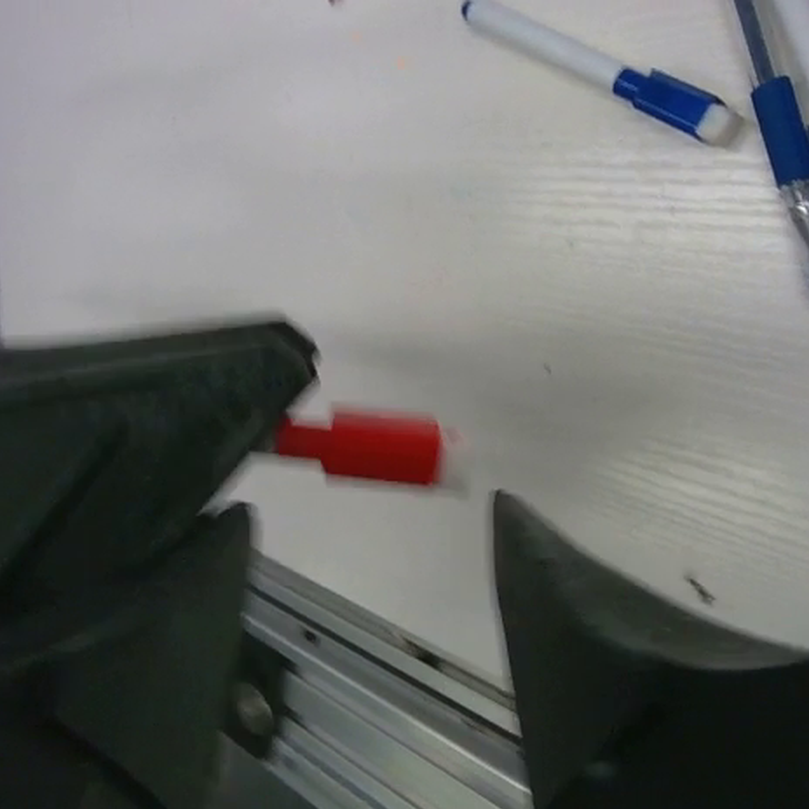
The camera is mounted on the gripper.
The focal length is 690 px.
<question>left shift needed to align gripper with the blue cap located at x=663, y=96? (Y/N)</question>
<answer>N.</answer>
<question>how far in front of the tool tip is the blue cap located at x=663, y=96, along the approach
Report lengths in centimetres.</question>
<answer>12.6 cm.</answer>
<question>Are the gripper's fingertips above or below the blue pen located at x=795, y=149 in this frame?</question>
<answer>Below.</answer>
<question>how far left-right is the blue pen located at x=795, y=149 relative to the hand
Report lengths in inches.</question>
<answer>Right: 4.6 in.</answer>
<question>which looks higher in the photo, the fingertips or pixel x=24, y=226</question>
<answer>Pixel x=24, y=226.</answer>
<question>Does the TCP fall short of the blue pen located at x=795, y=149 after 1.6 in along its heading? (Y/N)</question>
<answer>Y.</answer>
